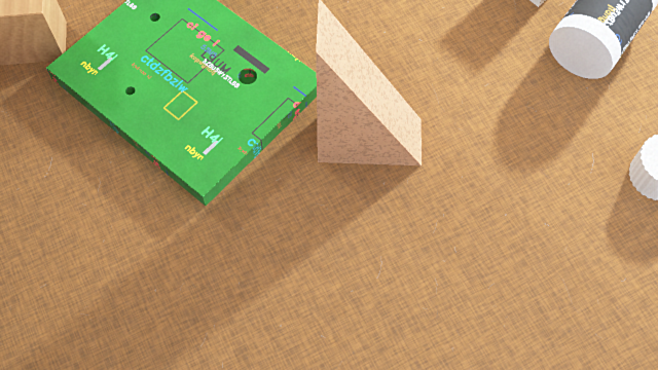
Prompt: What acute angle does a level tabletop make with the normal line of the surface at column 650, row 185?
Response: about 0 deg

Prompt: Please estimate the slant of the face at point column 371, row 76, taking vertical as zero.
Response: about 29 deg

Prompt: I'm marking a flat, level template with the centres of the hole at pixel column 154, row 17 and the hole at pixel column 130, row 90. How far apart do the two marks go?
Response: about 7.9 cm

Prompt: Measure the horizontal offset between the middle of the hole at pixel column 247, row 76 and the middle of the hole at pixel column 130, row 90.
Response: about 10.1 cm

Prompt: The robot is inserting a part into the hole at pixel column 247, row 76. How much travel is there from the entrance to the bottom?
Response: about 1.3 cm

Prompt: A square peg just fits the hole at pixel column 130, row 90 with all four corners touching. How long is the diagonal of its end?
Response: about 0.9 cm

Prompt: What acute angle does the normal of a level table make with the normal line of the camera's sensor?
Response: about 26 deg

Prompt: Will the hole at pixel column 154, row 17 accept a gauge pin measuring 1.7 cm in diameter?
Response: nope

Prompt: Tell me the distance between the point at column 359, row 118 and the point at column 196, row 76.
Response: about 16.7 cm

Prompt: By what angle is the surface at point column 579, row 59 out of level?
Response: about 90 deg

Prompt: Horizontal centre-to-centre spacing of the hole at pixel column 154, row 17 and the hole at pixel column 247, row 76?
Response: about 10.6 cm

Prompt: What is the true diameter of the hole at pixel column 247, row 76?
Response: about 1.7 cm

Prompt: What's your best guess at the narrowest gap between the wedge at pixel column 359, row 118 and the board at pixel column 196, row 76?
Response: about 1.5 cm

